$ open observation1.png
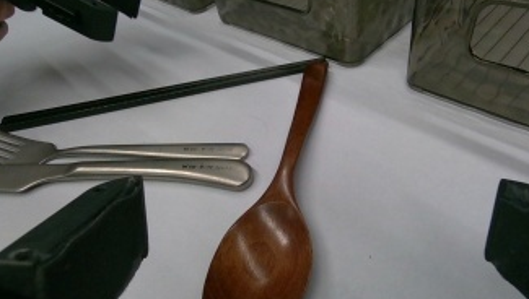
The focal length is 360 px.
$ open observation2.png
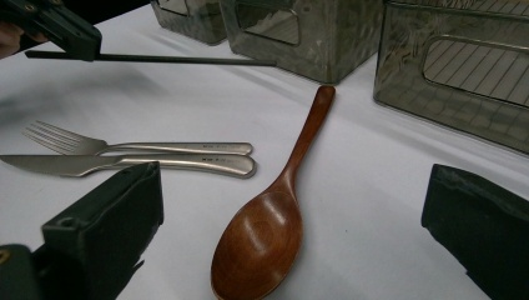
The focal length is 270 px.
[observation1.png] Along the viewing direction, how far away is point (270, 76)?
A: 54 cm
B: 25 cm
B: 25 cm
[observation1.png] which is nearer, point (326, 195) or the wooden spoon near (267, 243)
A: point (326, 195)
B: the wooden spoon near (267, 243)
B: the wooden spoon near (267, 243)
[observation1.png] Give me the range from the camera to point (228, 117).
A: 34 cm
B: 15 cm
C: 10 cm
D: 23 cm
D: 23 cm
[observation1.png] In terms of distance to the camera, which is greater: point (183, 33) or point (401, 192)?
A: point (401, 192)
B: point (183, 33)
B: point (183, 33)
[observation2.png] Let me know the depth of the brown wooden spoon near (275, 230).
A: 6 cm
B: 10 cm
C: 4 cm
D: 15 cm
D: 15 cm
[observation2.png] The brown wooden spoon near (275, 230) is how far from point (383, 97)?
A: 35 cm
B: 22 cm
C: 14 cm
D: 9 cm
C: 14 cm
